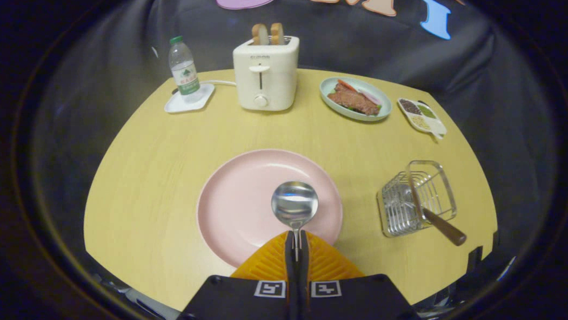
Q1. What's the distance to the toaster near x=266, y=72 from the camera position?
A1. 29.4 cm.

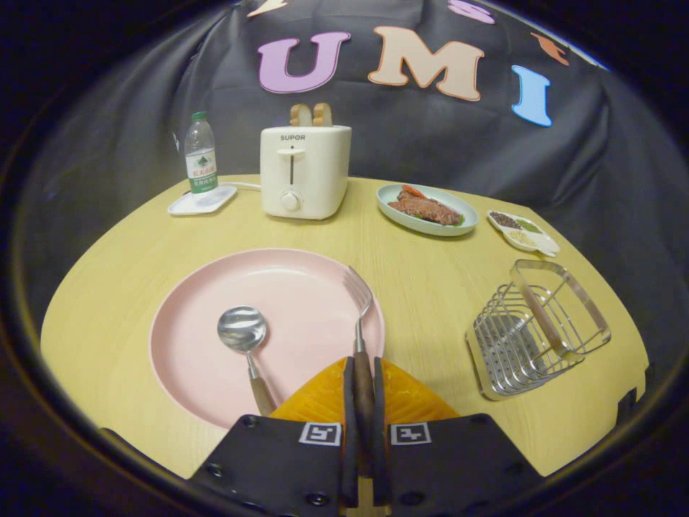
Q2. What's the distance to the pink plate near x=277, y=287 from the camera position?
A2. 23.1 cm.

